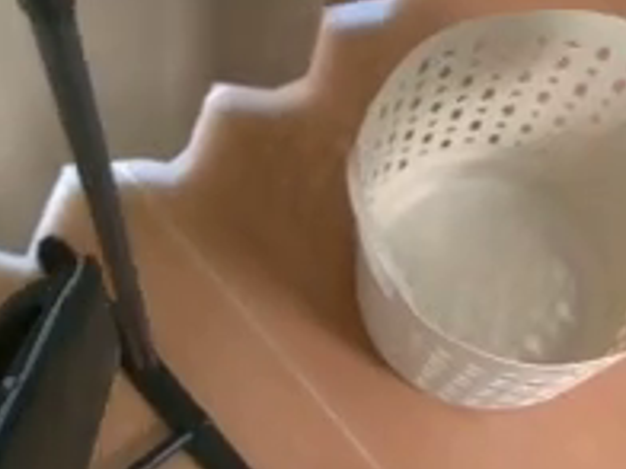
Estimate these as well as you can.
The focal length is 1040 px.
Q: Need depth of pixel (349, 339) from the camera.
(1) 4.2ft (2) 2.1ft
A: 1
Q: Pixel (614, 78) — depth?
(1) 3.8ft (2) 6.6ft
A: 1
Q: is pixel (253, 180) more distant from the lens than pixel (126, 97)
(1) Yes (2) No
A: 1
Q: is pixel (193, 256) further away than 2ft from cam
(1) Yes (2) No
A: 1
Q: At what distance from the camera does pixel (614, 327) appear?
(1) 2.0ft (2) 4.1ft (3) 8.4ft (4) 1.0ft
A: 2
